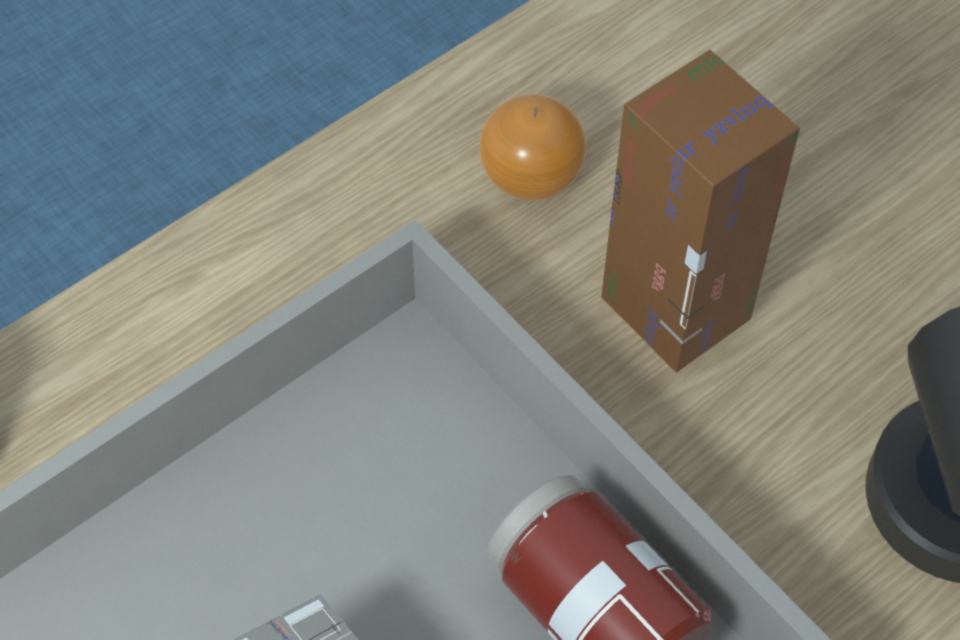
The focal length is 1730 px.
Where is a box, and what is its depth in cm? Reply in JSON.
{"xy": [694, 207], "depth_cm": 104.1}
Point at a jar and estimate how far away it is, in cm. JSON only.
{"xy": [591, 570], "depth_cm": 102.0}
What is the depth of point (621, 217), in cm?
112.8
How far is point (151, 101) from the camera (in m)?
2.343
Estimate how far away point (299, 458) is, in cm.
114.9
